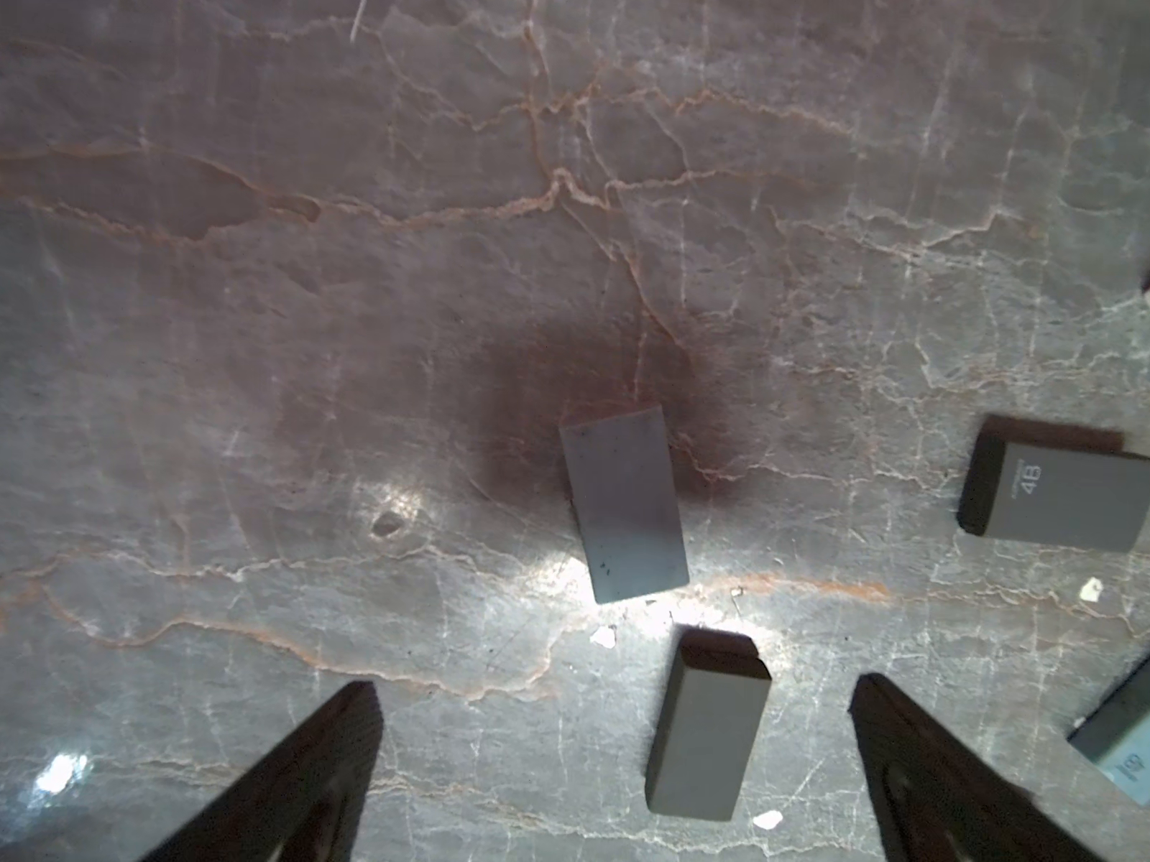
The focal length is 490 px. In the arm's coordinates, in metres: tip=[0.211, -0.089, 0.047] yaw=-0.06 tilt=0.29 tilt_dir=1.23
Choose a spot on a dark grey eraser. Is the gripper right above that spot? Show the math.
Dark grey eraser: pixel (706, 735)
Going straight down, the gripper lands at: (604, 596)
Gap right in the image ≈ 0.026 m
Gap up in the image ≈ -0.034 m
Image right, in the arm's axes = (cos(yaw), sin(yaw)) = (cos(-0.06), sin(-0.06)) = (0.998, -0.060)
Image up, in the arm's axes = (-sin(yaw), cos(yaw)) = (0.060, 0.998)
Move = gap right * image right + gap up * image up = 0.026 * (0.998, -0.060) + (-0.034) * (0.060, 0.998) = (0.024, -0.035) m
New position = tip + move = (0.211, -0.089) + (0.024, -0.035) = (0.235, -0.124) m
Length of the move = sqrt(0.024^2 + (-0.035)^2) = 0.042 m
Lined up (within 0.02 m)? 0.042 >= 0.02, so no
